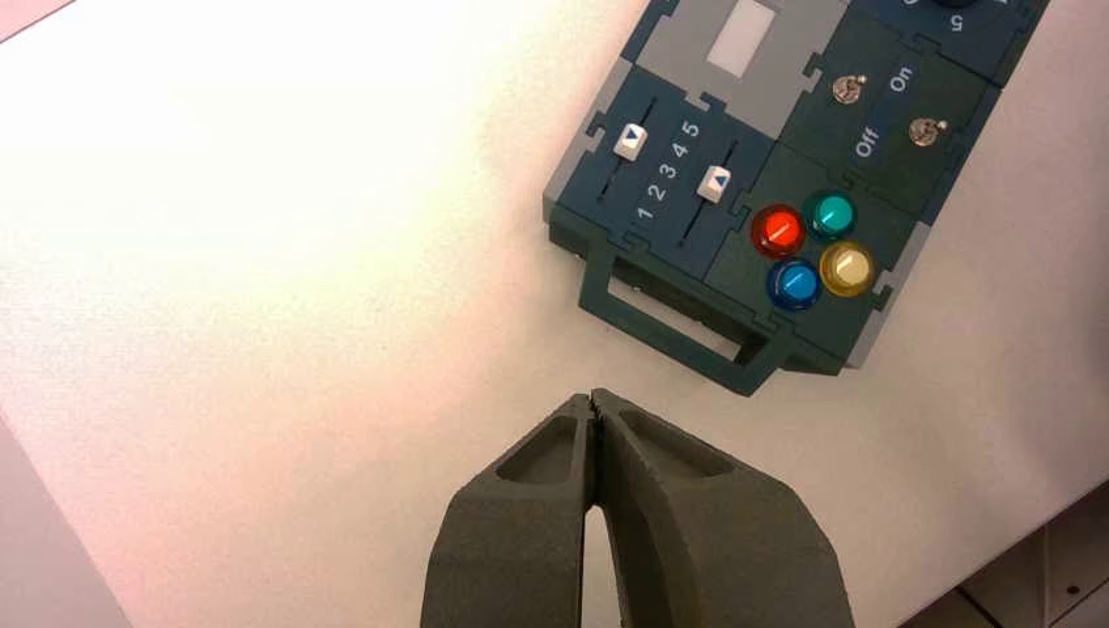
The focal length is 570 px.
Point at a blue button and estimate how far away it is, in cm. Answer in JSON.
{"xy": [791, 281], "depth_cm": 32.9}
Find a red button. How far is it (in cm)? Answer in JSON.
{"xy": [776, 228], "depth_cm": 33.0}
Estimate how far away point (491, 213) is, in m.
0.425
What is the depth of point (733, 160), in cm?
34.2
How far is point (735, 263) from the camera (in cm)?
33.8
